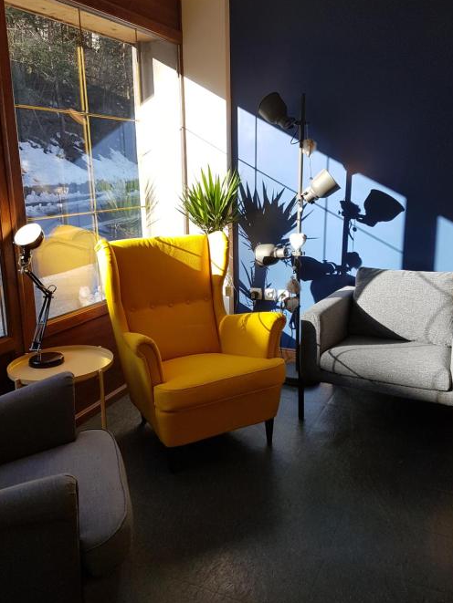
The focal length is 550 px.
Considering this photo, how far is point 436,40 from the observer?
130 inches

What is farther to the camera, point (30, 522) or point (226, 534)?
point (226, 534)

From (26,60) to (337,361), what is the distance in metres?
2.27

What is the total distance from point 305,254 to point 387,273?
732 millimetres

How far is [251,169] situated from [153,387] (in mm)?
2037

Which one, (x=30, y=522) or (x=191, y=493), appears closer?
(x=30, y=522)

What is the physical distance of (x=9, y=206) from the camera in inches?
103

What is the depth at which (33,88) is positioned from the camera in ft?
9.23

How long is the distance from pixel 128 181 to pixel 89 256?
0.63 m

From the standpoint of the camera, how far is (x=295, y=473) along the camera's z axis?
263 centimetres

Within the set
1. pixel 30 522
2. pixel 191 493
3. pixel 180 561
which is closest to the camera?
pixel 30 522

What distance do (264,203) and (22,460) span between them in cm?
261

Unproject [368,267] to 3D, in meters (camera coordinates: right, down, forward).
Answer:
(0.93, -0.22, 3.57)

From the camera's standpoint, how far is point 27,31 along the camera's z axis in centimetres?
274

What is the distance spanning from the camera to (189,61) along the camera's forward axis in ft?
13.0

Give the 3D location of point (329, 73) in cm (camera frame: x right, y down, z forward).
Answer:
(69, -153, 362)

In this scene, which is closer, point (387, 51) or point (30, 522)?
point (30, 522)

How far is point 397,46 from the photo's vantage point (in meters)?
3.40

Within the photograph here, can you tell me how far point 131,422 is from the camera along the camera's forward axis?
10.5 feet

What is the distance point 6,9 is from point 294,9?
6.29ft

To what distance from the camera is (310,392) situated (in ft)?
11.7

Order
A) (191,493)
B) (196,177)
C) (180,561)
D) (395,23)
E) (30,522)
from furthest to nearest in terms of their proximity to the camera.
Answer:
(196,177), (395,23), (191,493), (180,561), (30,522)

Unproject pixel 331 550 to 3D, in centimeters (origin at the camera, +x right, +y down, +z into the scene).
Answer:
(40, 95, 211)
